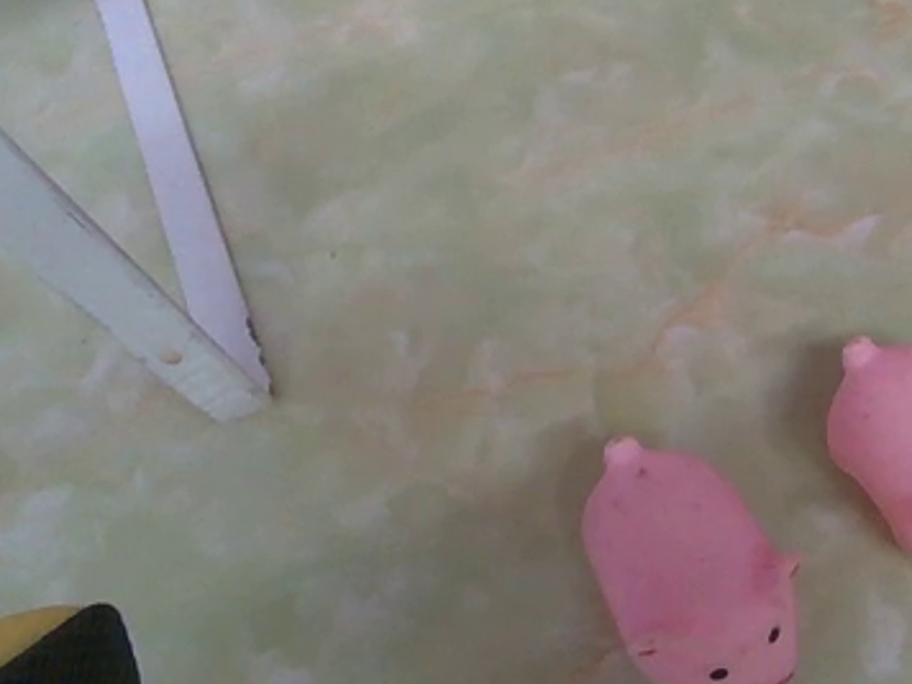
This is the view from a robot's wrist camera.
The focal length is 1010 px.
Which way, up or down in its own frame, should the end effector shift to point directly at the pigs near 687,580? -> You'd move down.
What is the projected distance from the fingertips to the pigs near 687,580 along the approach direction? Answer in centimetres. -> 5.3 centimetres.
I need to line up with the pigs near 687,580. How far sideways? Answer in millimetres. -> Close to 12 millimetres right.
